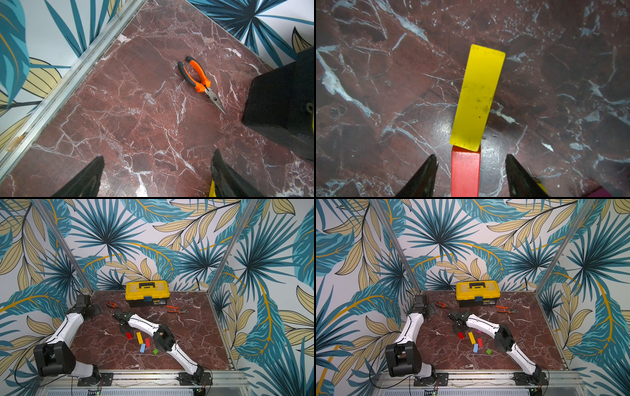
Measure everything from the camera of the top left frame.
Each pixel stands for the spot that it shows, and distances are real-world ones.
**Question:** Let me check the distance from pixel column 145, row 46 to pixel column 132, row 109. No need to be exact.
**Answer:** 15 centimeters.

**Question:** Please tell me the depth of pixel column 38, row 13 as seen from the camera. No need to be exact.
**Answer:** 17 centimeters.

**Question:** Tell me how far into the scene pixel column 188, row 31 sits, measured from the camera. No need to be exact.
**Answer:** 31 centimeters.

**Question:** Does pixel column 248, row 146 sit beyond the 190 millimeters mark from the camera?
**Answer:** Yep.

